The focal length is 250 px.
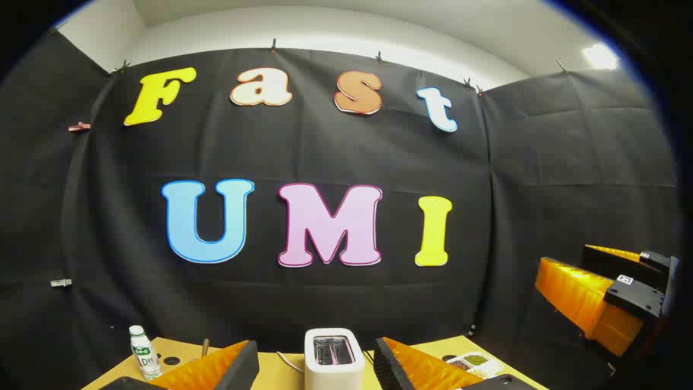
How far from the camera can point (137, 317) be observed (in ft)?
1.782

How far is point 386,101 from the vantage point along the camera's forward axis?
3.128 ft

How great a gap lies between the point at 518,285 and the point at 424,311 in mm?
430

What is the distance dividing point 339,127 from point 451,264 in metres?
0.726

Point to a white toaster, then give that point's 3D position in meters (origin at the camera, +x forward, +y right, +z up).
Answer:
(333,368), at (0.348, -0.012, -0.362)

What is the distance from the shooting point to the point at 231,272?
0.695 meters

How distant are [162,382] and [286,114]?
912mm

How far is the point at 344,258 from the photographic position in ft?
2.570

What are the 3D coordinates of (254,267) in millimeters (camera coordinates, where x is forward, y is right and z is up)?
(716, -298, -261)

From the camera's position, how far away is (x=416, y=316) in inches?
31.10

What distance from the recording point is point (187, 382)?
0.189ft

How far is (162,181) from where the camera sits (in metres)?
0.684

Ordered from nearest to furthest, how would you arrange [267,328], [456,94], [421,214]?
[267,328] → [421,214] → [456,94]

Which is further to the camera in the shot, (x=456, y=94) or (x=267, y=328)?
(x=456, y=94)

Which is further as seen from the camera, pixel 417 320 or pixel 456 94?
pixel 456 94

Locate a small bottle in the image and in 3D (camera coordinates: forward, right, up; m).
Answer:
[144, 352], at (0.297, -0.460, -0.393)

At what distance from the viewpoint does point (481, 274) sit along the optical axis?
2.911ft

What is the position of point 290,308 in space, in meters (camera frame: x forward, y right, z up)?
(0.719, -0.181, -0.429)

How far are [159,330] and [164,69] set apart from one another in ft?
4.205
